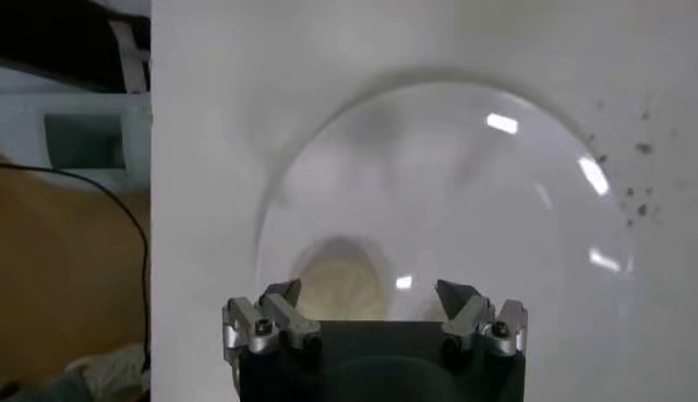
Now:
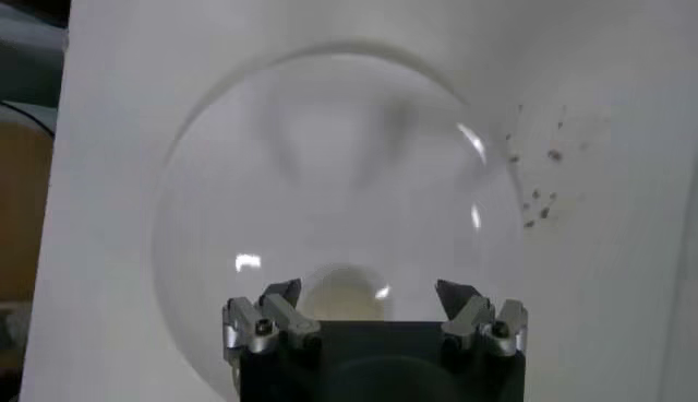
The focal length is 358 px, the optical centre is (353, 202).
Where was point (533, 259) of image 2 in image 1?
[637, 257]
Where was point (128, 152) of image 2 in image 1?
[224, 208]
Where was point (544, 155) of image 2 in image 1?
[632, 150]
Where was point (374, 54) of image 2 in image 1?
[447, 76]
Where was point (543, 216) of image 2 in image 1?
[642, 213]
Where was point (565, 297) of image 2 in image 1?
[677, 292]
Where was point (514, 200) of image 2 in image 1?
[612, 200]
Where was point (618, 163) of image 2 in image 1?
out of view
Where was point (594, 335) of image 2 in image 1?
out of view
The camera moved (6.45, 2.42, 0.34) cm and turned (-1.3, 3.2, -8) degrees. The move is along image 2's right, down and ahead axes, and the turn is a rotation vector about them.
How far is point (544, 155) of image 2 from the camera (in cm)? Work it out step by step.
Match in image 1: (632, 150)
Lens distortion: small
Without the rotation = (632, 150) rotated by (1.3, -3.2, 8) degrees = (607, 181)
Disparity in x = 607 − 544 = 63 px
Pixels from centre = 607 − 353 = 254 px
Depth = (focal length × move right − pixels from centre × move ahead) ÷ disparity = (358 × 6.45 − 254 × 0.34) ÷ 63 = (2309.1 − 86.36) ÷ 63 = 2222.74 ÷ 63 = 35.3 cm
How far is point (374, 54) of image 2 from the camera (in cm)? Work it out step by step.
Match in image 1: (447, 76)
Lens distortion: small
Without the rotation = (447, 76) rotated by (1.3, -3.2, 8) degrees = (444, 82)
Disparity in x = 444 − 374 = 70 px
Pixels from centre = 444 − 353 = 91 px
Depth = (focal length × move right − pixels from centre × move ahead) ÷ disparity = (358 × 6.45 − 91 × 0.34) ÷ 70 = (2309.1 − 30.94) ÷ 70 = 2278.16 ÷ 70 = 32.5 cm
